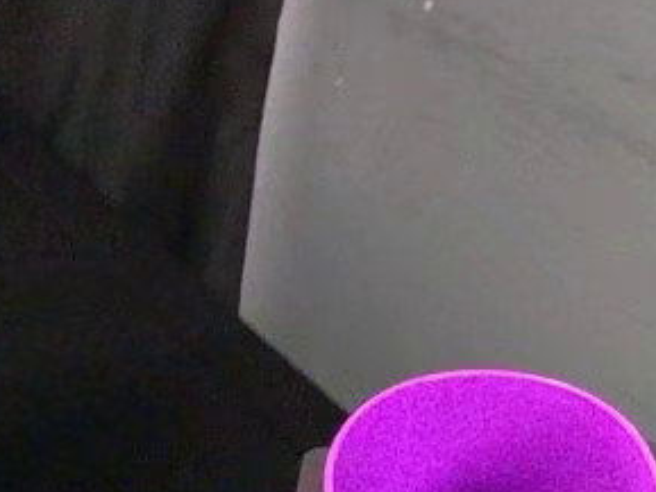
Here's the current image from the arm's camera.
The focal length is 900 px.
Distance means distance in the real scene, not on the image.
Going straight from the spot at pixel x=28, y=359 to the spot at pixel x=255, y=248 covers 0.560 m.
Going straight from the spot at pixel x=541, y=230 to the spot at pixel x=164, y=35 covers 0.436 m.
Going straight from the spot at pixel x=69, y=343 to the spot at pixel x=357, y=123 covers 0.455 m.
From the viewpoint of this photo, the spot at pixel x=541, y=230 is 0.770 m away.
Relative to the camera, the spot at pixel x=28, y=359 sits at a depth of 0.522 m.
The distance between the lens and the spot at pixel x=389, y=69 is 0.871 m.
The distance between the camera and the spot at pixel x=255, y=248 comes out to 1.073 m.
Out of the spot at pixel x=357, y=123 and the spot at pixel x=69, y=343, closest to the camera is the spot at pixel x=69, y=343.
